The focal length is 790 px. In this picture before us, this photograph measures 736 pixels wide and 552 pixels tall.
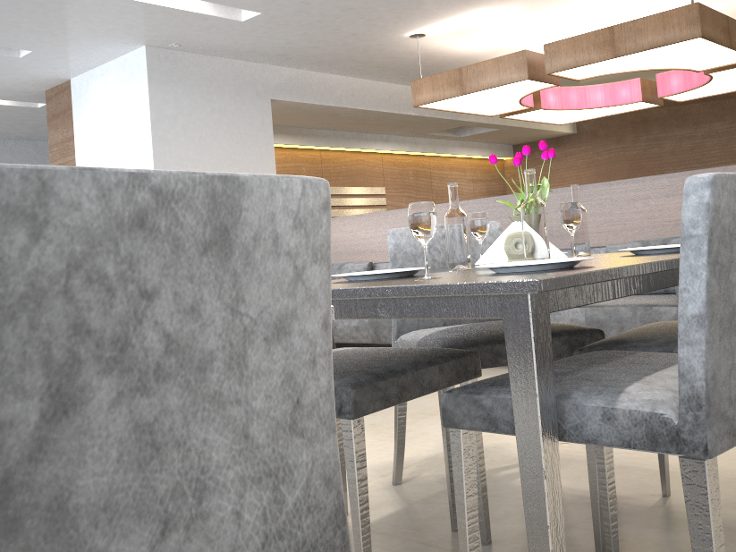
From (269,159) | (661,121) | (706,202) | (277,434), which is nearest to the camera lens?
(277,434)

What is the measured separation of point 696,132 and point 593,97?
338cm

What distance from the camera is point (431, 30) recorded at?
6.44 metres

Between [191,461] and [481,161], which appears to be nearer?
[191,461]

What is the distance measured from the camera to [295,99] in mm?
7362

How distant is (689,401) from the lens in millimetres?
1069

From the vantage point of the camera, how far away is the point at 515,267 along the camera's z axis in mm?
1381

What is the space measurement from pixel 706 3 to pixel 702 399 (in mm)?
6149

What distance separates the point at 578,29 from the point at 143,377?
686 cm

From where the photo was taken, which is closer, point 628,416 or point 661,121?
point 628,416

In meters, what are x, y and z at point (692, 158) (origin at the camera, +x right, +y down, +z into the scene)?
(4.21, -1.52, 10.11)

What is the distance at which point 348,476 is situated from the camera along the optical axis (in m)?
1.53

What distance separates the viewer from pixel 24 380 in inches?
19.5

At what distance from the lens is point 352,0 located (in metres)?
5.50

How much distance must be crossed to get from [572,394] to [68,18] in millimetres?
5236

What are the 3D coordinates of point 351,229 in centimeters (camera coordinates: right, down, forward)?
(-13, -37, 624)

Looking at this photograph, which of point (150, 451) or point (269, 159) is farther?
point (269, 159)

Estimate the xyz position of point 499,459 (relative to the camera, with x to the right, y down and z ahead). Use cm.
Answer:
(42, 59, 258)

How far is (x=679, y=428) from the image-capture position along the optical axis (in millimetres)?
1080

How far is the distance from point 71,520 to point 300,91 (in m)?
7.16

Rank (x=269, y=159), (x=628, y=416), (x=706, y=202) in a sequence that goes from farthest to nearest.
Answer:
1. (x=269, y=159)
2. (x=628, y=416)
3. (x=706, y=202)

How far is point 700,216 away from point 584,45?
4.79m

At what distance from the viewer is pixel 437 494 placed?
2276mm
